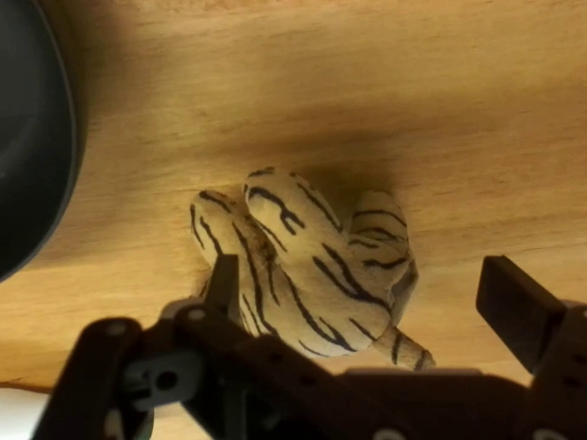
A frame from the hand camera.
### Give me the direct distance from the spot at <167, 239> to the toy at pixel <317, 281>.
10.7 centimetres

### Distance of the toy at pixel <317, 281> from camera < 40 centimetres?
yes

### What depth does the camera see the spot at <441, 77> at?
21.9 centimetres

